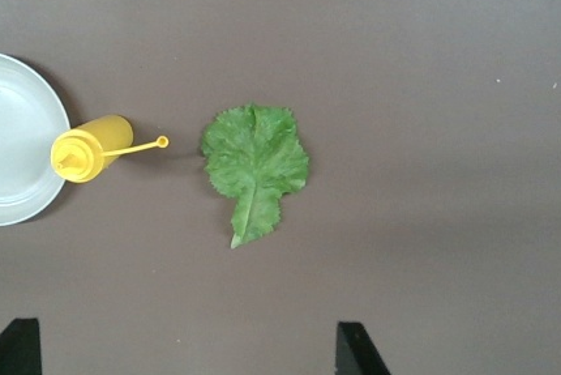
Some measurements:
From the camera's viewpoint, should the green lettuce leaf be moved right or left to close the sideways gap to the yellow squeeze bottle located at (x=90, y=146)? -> left
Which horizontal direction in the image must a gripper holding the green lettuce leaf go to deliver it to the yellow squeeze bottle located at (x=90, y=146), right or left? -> left
